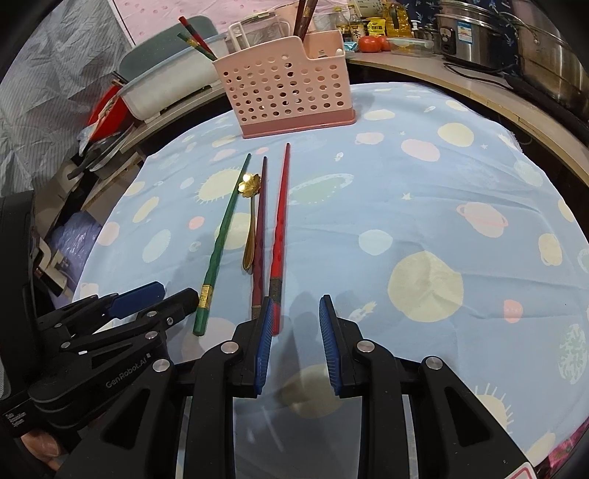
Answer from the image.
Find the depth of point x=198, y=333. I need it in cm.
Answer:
Somewhere near 14.8 cm.
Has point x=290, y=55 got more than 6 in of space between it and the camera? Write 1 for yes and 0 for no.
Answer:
1
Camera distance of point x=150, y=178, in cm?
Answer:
About 36.3 cm from the camera.
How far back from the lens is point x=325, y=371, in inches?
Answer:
That's 4.5 in.
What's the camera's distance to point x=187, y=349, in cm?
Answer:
It's roughly 14.3 cm from the lens.
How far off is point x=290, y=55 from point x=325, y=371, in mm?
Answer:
roughly 334 mm
